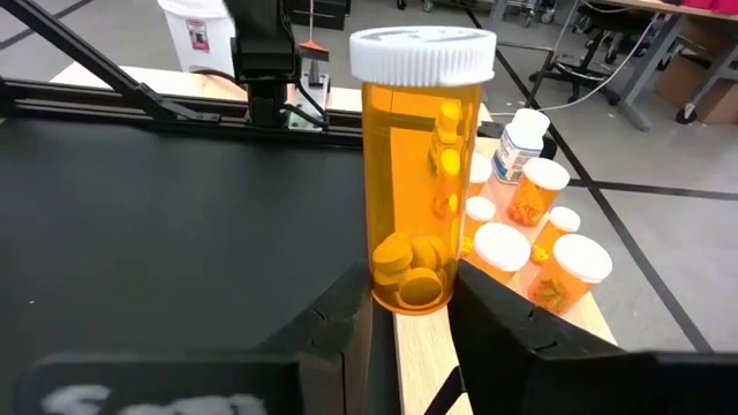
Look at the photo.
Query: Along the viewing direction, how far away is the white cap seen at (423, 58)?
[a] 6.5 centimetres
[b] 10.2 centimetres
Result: a
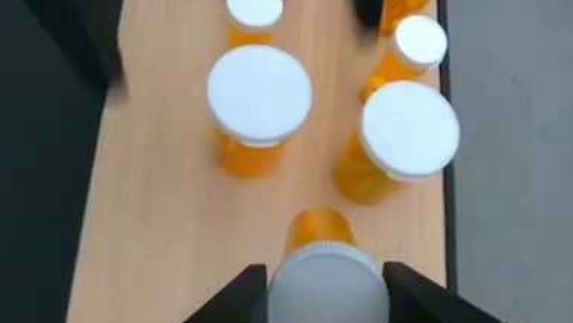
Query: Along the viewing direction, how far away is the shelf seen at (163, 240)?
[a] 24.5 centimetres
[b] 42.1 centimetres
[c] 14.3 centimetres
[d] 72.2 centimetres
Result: a
